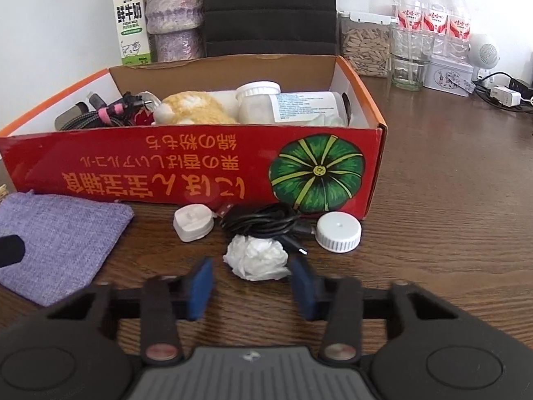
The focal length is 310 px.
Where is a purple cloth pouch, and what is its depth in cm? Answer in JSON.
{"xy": [52, 239], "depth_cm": 18.8}
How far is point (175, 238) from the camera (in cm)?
20.0
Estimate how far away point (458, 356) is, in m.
0.046
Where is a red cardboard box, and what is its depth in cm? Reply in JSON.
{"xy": [170, 165], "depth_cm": 19.3}
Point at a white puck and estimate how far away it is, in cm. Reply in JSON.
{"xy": [193, 223], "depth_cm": 19.6}
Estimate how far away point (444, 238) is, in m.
0.182
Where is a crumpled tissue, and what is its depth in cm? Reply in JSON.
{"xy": [257, 257], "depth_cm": 16.0}
